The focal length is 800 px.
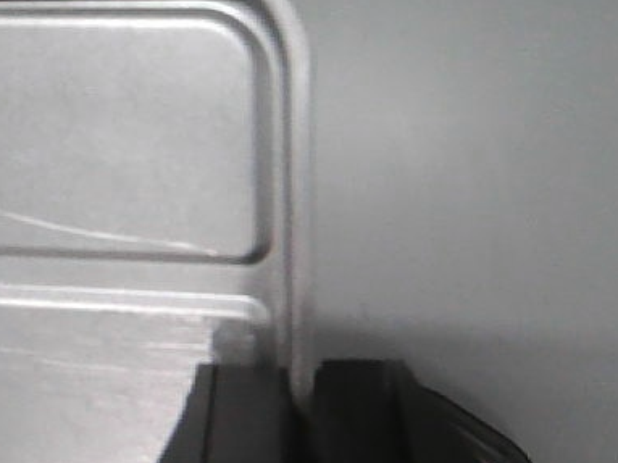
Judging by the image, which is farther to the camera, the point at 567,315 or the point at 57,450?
the point at 567,315

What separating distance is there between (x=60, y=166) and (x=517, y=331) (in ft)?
3.106

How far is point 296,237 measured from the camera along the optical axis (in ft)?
0.392

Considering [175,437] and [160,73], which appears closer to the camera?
[175,437]

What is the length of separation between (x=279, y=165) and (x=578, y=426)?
0.996 metres

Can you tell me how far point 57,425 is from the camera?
0.460 feet

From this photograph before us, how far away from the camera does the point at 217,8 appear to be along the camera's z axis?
0.113 metres

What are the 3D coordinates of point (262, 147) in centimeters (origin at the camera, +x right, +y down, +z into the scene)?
(-0.7, -1.3, 11.8)

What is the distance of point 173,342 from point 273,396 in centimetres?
3.2

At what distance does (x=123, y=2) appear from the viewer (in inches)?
4.50

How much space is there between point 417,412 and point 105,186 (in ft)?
0.195

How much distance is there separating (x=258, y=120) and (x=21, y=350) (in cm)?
5.9

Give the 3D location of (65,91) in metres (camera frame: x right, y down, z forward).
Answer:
(-0.037, -0.022, 0.121)

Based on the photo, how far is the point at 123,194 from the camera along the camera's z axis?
0.407 feet

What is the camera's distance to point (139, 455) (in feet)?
0.455

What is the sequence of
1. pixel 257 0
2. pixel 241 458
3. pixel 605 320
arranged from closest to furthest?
pixel 241 458, pixel 257 0, pixel 605 320

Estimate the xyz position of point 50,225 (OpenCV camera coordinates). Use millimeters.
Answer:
(-42, -1, 128)

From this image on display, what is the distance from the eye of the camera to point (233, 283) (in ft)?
0.412

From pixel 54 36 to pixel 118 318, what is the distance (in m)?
0.046

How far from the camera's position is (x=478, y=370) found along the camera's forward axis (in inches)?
40.31

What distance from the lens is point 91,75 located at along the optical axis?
118 mm

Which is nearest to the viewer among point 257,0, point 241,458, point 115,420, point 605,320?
point 241,458

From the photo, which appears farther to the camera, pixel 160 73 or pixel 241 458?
pixel 160 73
